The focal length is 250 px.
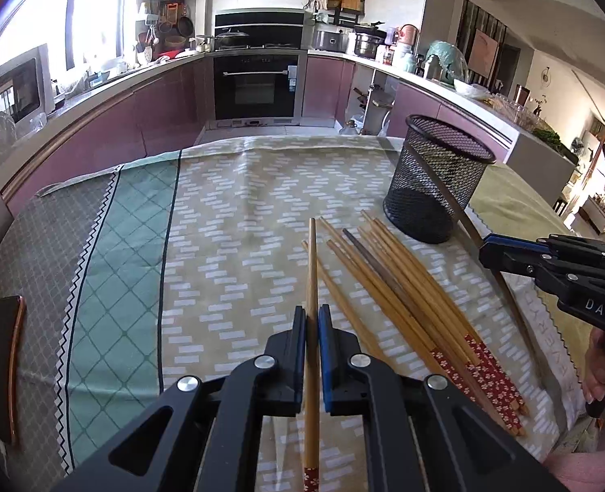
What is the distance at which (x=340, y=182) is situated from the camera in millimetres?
268

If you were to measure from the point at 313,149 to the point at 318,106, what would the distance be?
2.22m

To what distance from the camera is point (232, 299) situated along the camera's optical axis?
0.16m

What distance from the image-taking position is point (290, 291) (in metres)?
0.17

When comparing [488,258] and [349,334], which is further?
[488,258]

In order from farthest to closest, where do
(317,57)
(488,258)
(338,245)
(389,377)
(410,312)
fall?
1. (317,57)
2. (338,245)
3. (410,312)
4. (488,258)
5. (389,377)

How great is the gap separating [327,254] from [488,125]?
0.82 meters

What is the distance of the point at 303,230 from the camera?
212mm

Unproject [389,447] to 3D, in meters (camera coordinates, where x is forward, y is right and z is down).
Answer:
(0.042, 0.020, 0.048)

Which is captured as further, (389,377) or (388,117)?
(388,117)

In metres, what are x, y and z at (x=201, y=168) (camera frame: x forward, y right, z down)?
(0.256, -0.114, -0.088)

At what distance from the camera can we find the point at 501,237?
0.13m

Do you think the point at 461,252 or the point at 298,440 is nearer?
the point at 298,440

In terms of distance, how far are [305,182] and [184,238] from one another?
0.450 feet

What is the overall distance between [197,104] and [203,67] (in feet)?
1.18

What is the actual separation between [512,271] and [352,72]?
2178 mm

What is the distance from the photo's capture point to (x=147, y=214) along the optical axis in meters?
0.21

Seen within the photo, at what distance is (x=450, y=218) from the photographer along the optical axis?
0.20m

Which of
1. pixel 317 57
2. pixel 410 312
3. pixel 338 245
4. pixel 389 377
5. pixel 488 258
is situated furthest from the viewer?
pixel 317 57

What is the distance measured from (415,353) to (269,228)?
149mm

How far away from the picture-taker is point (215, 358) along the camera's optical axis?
132mm

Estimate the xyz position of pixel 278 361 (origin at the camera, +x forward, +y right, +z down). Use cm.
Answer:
(8.3, -0.9, 4.2)

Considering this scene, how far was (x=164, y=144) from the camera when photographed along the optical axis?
110.3 centimetres
